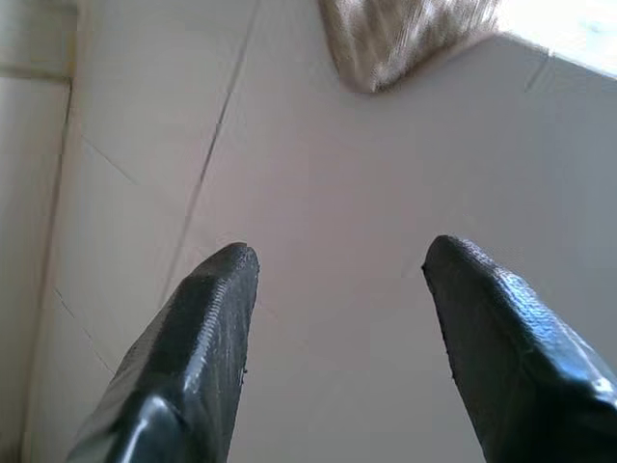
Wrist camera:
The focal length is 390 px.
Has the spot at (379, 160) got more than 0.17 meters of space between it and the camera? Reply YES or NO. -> YES.
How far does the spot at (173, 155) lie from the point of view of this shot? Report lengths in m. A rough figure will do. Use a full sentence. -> From where the picture was taken, the spot at (173, 155) is about 0.36 meters away.
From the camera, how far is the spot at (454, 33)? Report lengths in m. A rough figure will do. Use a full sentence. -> The image puts the spot at (454, 33) at a depth of 0.21 meters.
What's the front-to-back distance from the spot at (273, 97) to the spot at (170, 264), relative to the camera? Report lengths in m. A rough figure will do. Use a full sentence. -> Seen from the camera, the spot at (170, 264) lies further off than the spot at (273, 97) by about 0.10 meters.
